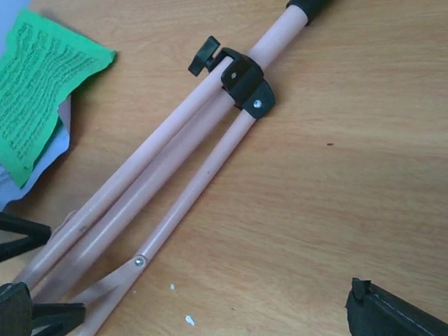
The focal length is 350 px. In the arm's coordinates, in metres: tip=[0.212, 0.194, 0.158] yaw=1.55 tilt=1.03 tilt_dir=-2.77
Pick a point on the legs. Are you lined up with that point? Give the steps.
Legs: at (181, 205)
Where the gripper would land if it went straight down: (323, 330)
Error right in the image ≈ -0.090 m
Error up in the image ≈ 0.093 m
Image right, in the arm's axes = (cos(yaw), sin(yaw)) = (cos(1.55), sin(1.55)) = (0.021, 1.000)
Image up, in the arm's axes = (-sin(yaw), cos(yaw)) = (-1.000, 0.021)
Move = error right × image right + error up × image up = -0.090 × (0.021, 1.000) + 0.093 × (-1.000, 0.021) = (-0.095, -0.088) m
Goal = tip + move = (0.212, 0.194) + (-0.095, -0.088) = (0.117, 0.106) m
Length of the move = √((-0.095)² + (-0.088)²) = 0.129 m
Lined up (within 0.02 m)? 0.129 ≥ 0.02, so no
